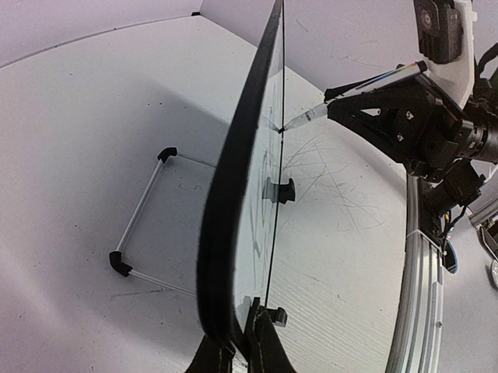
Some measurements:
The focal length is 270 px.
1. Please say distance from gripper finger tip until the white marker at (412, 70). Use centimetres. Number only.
20.1
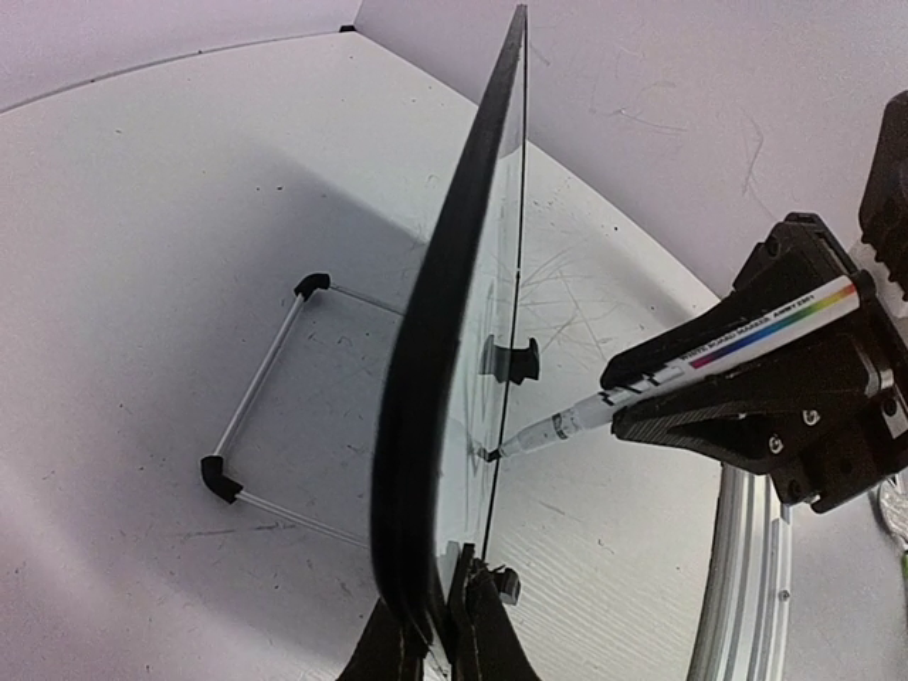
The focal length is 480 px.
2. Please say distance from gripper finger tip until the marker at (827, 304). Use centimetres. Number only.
12.4
